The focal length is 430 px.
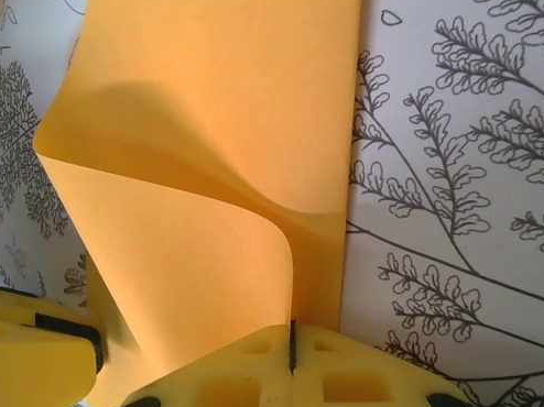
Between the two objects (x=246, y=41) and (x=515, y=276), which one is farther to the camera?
(x=246, y=41)

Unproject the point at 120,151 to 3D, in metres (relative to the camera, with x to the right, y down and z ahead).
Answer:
(-0.043, -0.015, 0.122)

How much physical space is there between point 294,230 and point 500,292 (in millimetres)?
40

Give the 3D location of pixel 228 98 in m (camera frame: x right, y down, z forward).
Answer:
(-0.010, -0.024, 0.096)

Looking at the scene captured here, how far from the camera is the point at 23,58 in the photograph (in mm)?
160

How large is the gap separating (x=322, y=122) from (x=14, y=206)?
0.494 ft

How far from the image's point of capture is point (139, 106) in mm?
116

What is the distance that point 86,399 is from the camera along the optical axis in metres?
0.161

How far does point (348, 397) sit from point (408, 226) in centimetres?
3.1

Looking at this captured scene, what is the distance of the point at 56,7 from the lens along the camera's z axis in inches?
5.59

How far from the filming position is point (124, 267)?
0.120 meters

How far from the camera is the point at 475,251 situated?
0.072m

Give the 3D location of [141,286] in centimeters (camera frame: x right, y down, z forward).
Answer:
(-3.5, 2.2, 11.8)

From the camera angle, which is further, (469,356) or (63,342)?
(63,342)

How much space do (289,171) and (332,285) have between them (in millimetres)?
25

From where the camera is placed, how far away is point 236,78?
3.70 inches

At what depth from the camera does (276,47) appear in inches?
3.43

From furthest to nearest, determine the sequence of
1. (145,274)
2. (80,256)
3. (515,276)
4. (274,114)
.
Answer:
(80,256) → (145,274) → (274,114) → (515,276)

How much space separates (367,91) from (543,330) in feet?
0.163

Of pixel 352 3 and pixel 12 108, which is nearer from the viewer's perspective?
pixel 352 3

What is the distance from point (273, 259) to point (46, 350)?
0.073 meters

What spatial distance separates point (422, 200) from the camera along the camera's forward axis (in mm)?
76

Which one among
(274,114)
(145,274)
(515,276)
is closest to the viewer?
(515,276)
